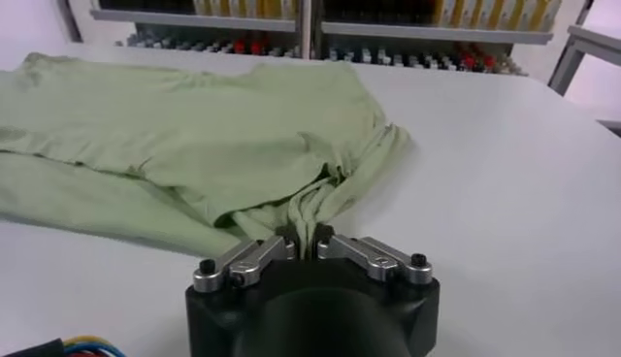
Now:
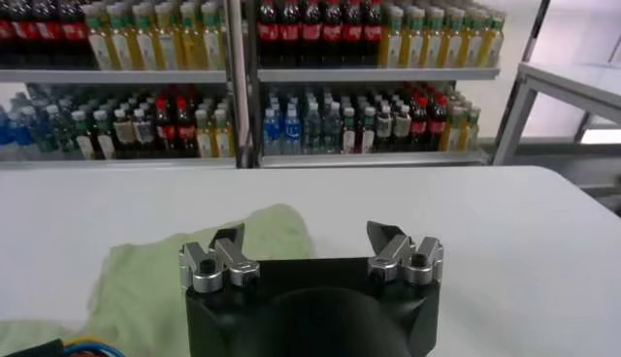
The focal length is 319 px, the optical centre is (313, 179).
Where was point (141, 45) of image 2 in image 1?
out of view
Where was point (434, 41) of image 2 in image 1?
[487, 2]
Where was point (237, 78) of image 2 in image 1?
[303, 27]
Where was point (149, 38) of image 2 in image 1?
out of view
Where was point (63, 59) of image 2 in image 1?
[170, 4]
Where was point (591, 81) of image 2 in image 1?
out of view
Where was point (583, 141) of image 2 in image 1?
out of view
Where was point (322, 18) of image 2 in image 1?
out of view
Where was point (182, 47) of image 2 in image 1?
out of view
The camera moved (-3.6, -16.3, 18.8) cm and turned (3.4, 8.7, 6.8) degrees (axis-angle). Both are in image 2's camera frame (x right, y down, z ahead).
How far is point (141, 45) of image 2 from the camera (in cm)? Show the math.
Same point in image 1: out of view, so can't triangulate
Depth by eye: about 102.4 cm
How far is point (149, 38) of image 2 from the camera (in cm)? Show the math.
Same point in image 1: out of view, so can't triangulate
Depth by eye: about 102.1 cm
